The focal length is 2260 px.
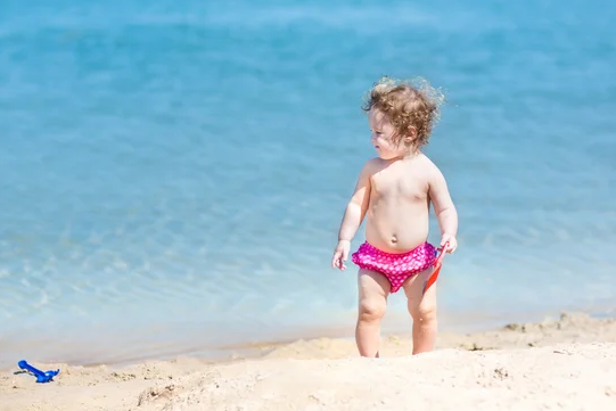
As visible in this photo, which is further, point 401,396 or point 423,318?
point 423,318

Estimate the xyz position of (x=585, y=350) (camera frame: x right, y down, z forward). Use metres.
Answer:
(0.82, 0.43, 6.67)

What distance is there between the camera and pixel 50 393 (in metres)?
8.54

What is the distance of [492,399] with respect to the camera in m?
5.66

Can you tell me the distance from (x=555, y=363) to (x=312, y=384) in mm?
714

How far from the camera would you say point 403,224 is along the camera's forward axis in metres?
8.00

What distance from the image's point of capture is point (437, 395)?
18.7 ft

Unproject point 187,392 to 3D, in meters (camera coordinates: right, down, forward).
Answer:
(-0.34, 0.53, 6.37)

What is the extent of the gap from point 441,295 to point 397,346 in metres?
1.56

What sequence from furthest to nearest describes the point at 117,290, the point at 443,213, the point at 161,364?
1. the point at 117,290
2. the point at 161,364
3. the point at 443,213

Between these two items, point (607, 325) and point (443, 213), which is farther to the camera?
point (607, 325)

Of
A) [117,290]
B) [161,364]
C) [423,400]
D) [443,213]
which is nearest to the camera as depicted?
[423,400]

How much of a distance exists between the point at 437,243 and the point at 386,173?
16.0 feet

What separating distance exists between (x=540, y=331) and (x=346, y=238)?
288 centimetres

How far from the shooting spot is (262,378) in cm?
616

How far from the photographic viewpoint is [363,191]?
809 cm

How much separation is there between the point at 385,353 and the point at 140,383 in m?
1.33

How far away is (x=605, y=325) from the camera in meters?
10.6

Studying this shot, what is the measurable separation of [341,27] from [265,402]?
18.2 m

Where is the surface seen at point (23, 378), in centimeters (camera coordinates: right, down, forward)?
(-117, 71, 926)

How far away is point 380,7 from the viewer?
2626 centimetres

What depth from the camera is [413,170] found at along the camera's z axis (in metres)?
8.02

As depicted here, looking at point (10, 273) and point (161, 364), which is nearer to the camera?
point (161, 364)
